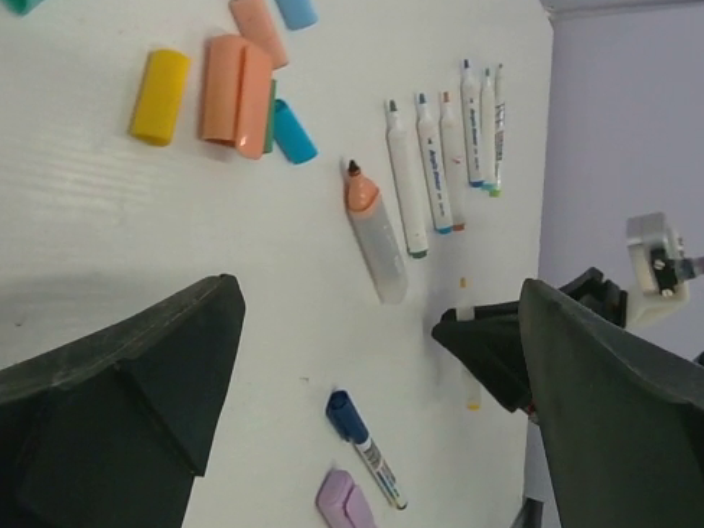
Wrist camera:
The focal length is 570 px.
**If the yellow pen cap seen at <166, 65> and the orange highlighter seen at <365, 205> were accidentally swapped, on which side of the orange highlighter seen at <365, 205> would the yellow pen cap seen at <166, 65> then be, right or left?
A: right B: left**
A: right

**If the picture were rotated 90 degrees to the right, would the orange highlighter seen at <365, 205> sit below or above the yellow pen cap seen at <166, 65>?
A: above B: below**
B: below

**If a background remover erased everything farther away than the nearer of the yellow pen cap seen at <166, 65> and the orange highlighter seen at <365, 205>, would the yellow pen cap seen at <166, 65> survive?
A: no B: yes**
B: yes

